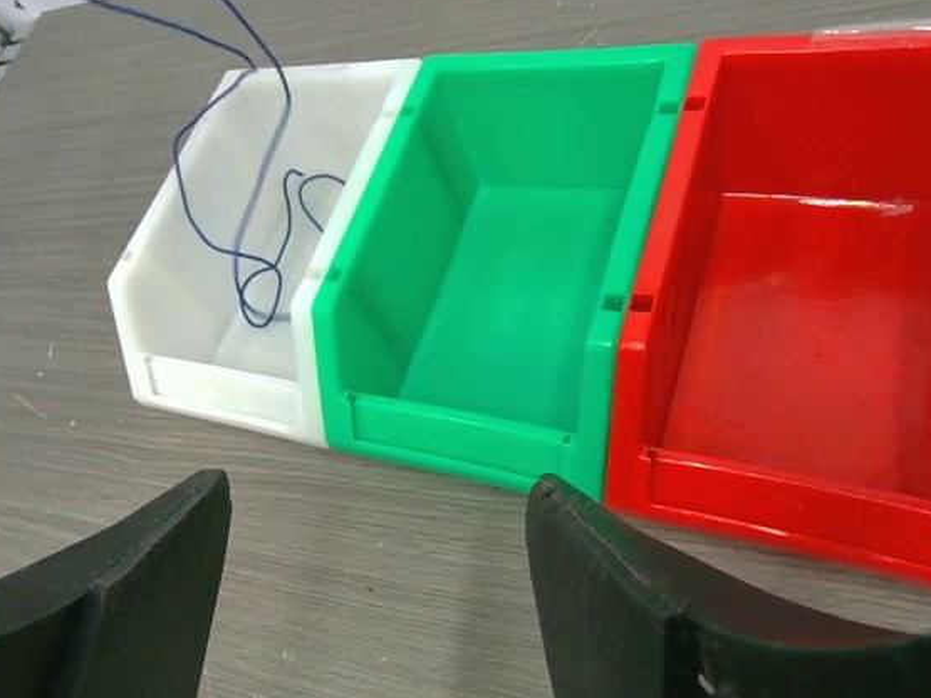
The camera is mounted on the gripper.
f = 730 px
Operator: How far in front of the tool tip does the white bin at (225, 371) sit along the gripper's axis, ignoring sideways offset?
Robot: Approx. 14.8 cm.
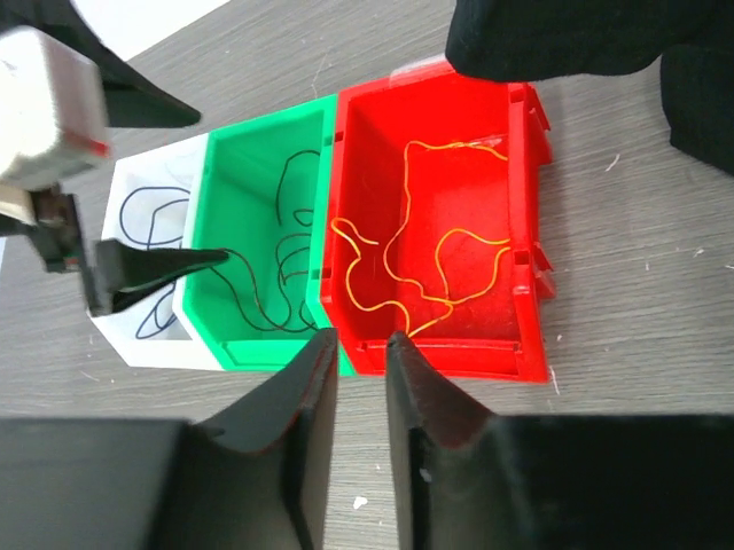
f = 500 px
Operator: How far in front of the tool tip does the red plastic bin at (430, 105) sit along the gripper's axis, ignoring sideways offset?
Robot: Approx. 20.5 cm.
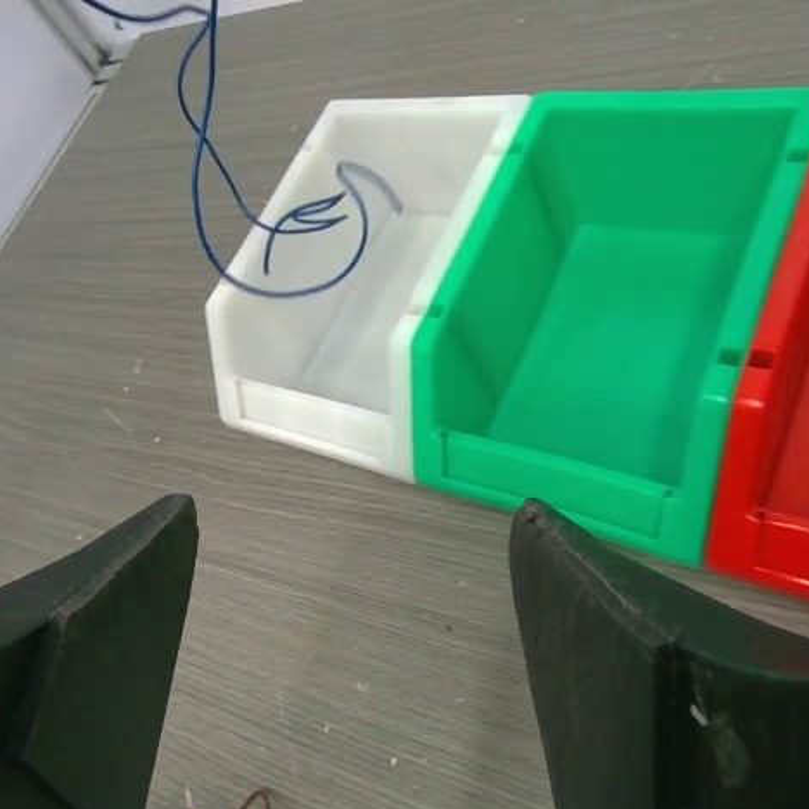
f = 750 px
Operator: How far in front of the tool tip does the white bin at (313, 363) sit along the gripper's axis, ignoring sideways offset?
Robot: Approx. 21.9 cm.
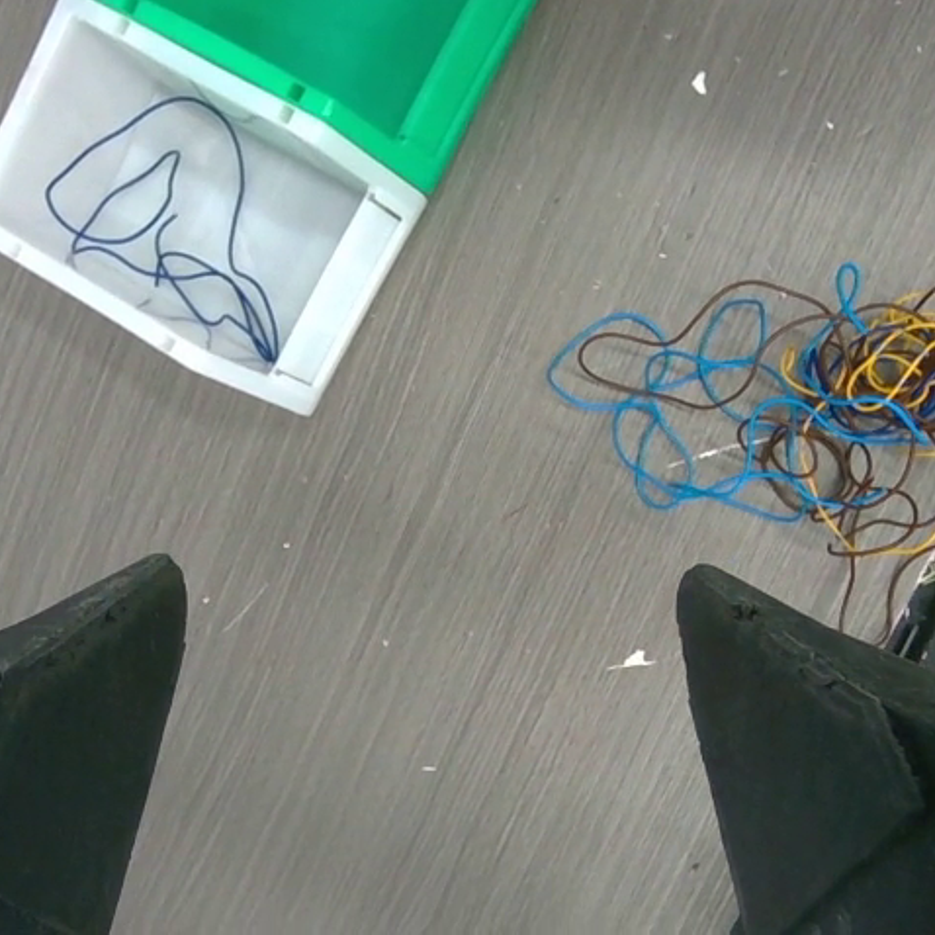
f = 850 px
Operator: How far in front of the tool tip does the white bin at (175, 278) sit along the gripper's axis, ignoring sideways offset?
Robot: Approx. 28.4 cm.
